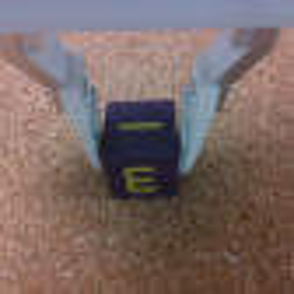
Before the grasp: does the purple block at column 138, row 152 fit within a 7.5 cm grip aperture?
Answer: Yes.
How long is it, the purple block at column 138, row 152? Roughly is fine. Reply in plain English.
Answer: From one end to the other, the purple block at column 138, row 152 is roughly 5 cm.
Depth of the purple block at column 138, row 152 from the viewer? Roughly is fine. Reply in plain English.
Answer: The distance from the camera to the purple block at column 138, row 152 comes out to 17 cm.
